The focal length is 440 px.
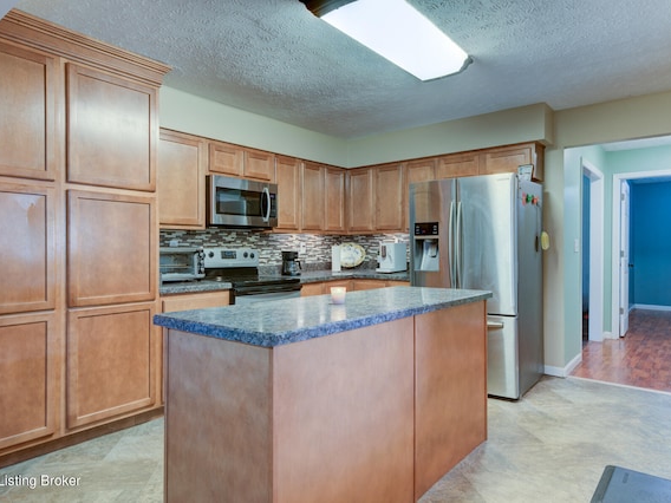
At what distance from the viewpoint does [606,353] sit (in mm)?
5019

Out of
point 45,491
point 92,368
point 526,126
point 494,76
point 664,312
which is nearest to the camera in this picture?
point 45,491

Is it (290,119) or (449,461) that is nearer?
(449,461)

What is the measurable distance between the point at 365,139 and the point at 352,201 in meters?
0.74

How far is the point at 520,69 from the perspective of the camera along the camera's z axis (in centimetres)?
319

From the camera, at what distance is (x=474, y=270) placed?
3.72 metres

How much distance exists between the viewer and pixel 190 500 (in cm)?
160

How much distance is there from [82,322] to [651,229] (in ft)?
30.5

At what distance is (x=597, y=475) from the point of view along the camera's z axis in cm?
235

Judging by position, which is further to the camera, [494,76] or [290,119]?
[290,119]

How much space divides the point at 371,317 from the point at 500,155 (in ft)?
10.2

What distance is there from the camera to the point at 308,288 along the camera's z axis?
439cm

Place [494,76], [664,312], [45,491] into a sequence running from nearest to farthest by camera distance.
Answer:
[45,491]
[494,76]
[664,312]

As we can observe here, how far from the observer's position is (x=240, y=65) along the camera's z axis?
3101mm

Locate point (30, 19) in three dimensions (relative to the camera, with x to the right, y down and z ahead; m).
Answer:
(-1.64, -1.24, 2.34)

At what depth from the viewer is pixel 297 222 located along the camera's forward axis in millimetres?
4720

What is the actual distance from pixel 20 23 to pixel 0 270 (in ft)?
4.34

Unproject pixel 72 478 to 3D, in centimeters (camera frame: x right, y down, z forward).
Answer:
(-137, 119, 229)

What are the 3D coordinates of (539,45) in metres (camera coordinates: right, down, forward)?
(1.28, -1.30, 2.81)

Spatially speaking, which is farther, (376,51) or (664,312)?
(664,312)

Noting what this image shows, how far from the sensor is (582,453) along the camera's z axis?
260 centimetres

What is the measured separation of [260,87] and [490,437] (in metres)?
3.05

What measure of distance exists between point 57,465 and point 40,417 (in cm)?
28
